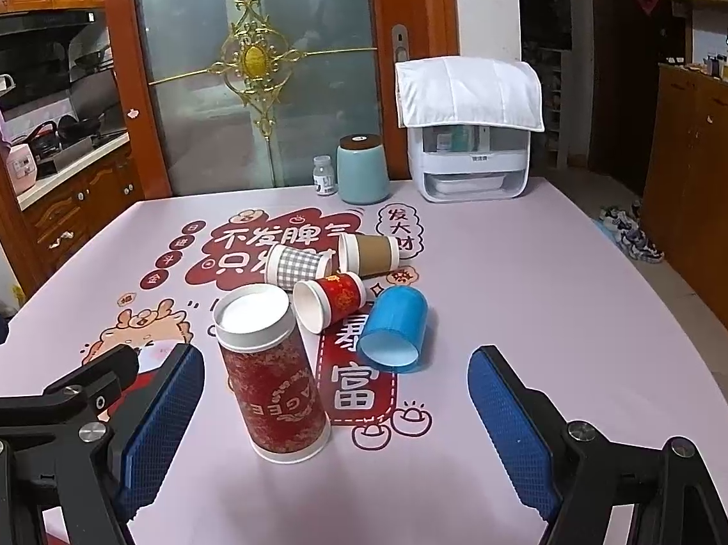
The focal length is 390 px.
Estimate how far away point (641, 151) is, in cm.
232.3
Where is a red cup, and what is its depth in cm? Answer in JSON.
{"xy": [327, 300], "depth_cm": 49.4}
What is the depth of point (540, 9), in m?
2.515
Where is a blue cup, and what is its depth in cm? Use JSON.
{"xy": [391, 337], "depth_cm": 43.5}
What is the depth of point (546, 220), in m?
0.724
